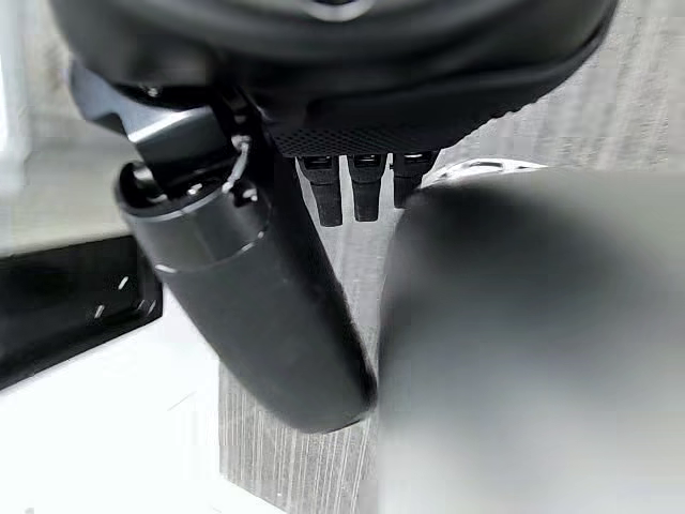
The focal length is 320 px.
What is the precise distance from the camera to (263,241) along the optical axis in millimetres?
63

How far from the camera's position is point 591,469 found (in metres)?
0.085

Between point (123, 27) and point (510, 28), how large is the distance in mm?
50

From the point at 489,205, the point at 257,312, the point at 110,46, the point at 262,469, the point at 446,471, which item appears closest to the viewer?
the point at 110,46

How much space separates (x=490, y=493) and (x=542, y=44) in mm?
109

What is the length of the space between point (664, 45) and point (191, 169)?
0.696 m

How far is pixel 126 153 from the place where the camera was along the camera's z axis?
1.079 feet

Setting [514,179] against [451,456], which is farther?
[514,179]

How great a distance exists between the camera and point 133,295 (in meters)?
0.388

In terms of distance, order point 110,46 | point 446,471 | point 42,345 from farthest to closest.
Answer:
1. point 42,345
2. point 446,471
3. point 110,46

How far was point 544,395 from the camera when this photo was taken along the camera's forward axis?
9.9 centimetres

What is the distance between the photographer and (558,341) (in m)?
0.100

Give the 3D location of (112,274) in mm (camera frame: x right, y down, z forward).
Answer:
(-256, 9, 362)

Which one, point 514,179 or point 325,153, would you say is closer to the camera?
point 325,153

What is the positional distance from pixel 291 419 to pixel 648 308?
0.415 ft

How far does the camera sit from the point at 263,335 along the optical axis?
3.04 inches

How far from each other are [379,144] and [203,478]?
44.48 inches

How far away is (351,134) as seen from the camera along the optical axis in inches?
2.78

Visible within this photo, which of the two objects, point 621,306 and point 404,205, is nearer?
point 621,306

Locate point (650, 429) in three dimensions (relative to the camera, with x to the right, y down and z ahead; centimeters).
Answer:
(8.4, 4.4, 8.6)

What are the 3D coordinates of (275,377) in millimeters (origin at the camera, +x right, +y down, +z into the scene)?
(-18, 30, 87)

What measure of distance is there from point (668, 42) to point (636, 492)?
65.9 centimetres

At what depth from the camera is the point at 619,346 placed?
103mm
